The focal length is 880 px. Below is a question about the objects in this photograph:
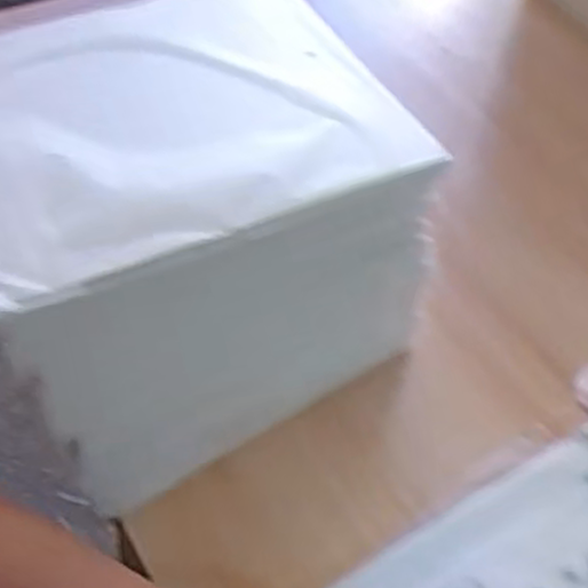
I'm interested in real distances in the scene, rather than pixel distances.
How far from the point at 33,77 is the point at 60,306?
144mm

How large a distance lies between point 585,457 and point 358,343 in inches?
7.02

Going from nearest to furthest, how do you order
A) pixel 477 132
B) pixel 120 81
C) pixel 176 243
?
1. pixel 176 243
2. pixel 120 81
3. pixel 477 132

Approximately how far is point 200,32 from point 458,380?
339mm

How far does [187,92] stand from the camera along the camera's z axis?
1.554ft

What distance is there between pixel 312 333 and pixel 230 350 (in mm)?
74

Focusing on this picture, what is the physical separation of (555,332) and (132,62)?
443mm

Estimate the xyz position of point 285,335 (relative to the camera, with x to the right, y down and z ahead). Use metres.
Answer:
(-0.005, 0.025, 0.531)

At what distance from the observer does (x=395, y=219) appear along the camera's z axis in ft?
1.737

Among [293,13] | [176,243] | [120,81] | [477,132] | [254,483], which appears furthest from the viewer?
[477,132]

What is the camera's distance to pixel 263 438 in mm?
607

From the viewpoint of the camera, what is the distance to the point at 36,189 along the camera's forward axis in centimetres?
41.0

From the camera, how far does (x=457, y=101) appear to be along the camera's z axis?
879mm

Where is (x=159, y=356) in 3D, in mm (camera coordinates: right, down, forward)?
(-70, 33, 458)

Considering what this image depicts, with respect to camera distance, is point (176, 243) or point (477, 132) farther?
point (477, 132)

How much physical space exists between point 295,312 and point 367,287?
0.242 feet

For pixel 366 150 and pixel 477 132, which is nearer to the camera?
pixel 366 150

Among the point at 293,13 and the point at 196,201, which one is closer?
the point at 196,201

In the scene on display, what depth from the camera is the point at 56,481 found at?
1.634 ft

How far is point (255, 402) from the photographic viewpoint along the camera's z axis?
1.828ft

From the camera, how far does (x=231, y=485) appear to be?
57.6 centimetres

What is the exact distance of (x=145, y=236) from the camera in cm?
41.4

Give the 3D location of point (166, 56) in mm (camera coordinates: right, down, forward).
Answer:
(-71, -132, 490)
